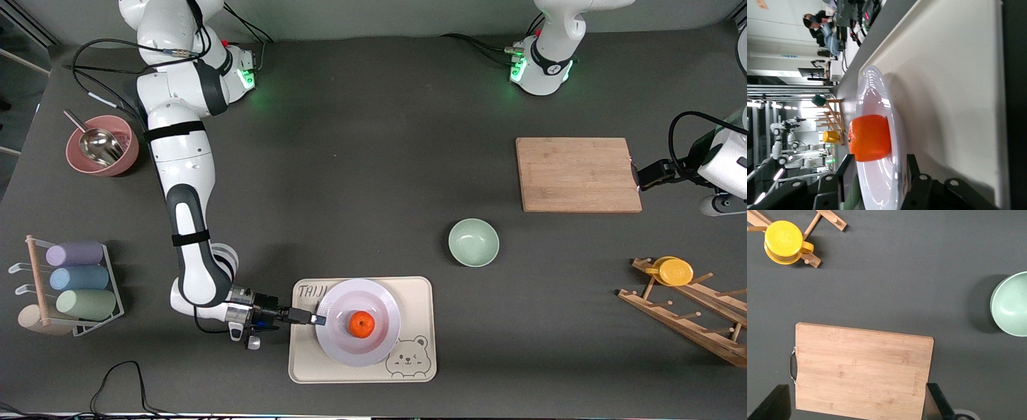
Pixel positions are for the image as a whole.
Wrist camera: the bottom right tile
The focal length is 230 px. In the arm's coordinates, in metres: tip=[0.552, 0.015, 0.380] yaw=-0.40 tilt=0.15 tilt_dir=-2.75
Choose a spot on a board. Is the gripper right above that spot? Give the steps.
Board: pixel (859, 372)
Where the gripper would land: (886, 305)
Gap right in the image: about -0.067 m
Gap up in the image: about -0.164 m
Image right, in the arm's axes = (cos(yaw), sin(yaw)) = (cos(-0.40), sin(-0.40)) = (0.921, -0.389)
Image up, in the arm's axes = (-sin(yaw), cos(yaw)) = (0.389, 0.921)
Move = gap right * image right + gap up * image up = -0.067 * (0.921, -0.389) + (-0.164) * (0.389, 0.921) = (-0.126, -0.125) m
New position = tip + move = (0.552, 0.015) + (-0.126, -0.125) = (0.426, -0.110) m
Distance to move = sqrt((-0.126)^2 + (-0.125)^2) = 0.177 m
Lined up (within 0.02 m)? 0.177 >= 0.02, so no
